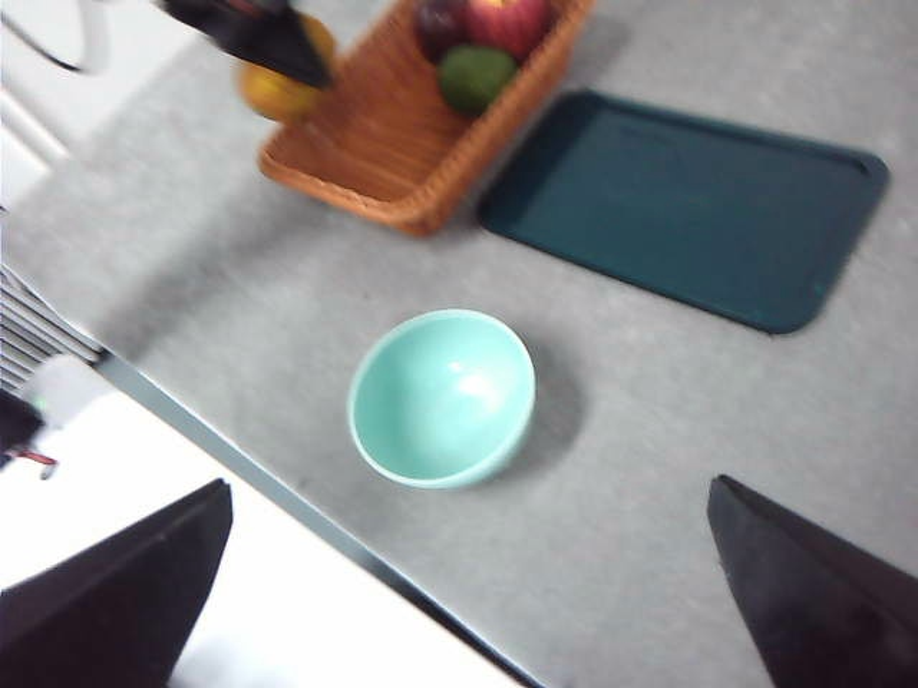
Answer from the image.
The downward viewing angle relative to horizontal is 56 deg.
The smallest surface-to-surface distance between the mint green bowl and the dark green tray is 0.093 m.
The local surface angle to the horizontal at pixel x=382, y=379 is 68 deg.
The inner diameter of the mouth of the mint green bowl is 0.114 m.
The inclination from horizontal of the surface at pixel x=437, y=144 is 2 deg.
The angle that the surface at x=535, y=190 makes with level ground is 0 deg.
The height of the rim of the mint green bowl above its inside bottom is 0.054 m.
